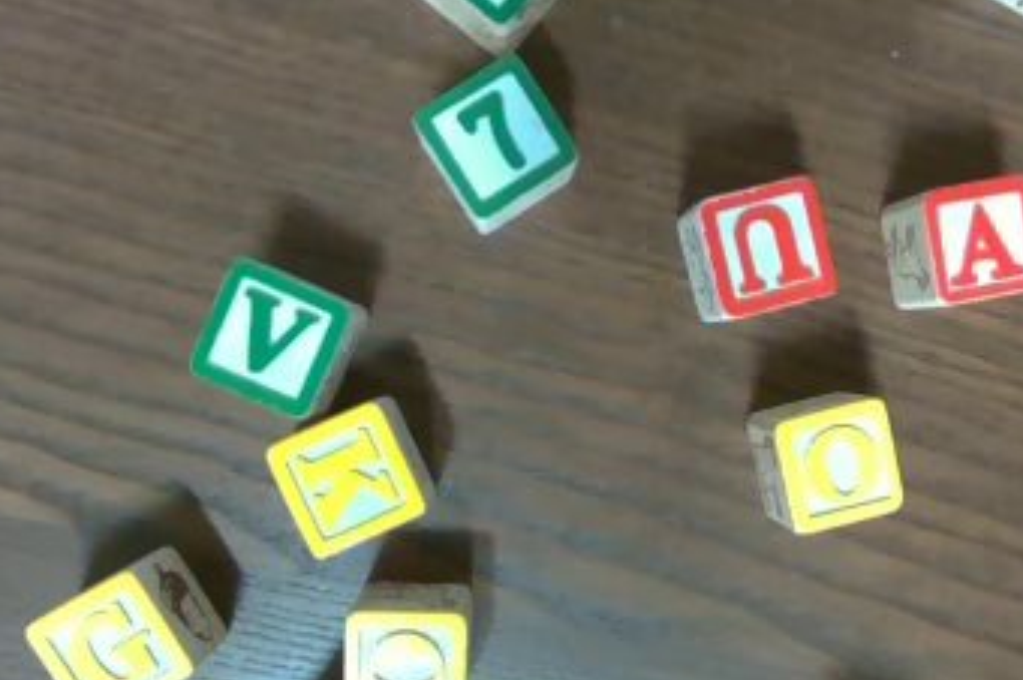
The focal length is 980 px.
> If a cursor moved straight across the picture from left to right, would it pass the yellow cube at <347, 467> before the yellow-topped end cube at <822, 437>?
Yes.
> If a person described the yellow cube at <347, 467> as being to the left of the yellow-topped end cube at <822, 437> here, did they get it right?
Yes.
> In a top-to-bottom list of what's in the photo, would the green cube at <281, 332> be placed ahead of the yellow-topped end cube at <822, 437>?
Yes.
